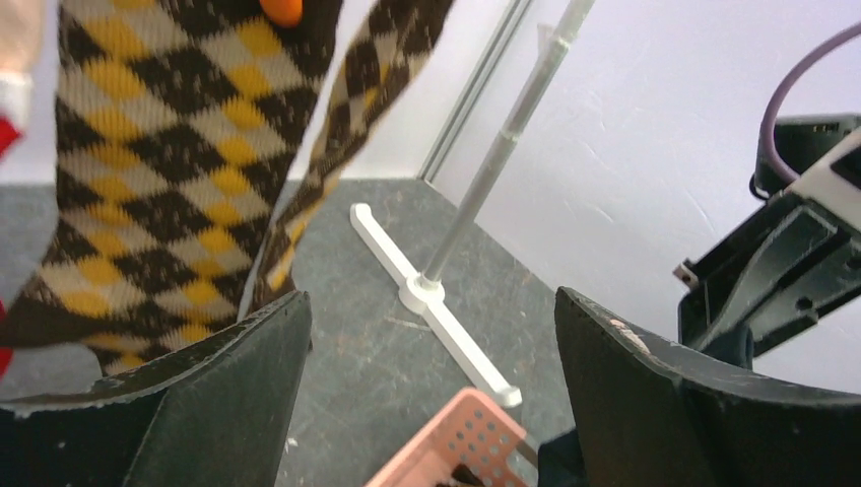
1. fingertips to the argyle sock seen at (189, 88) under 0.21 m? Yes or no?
Yes
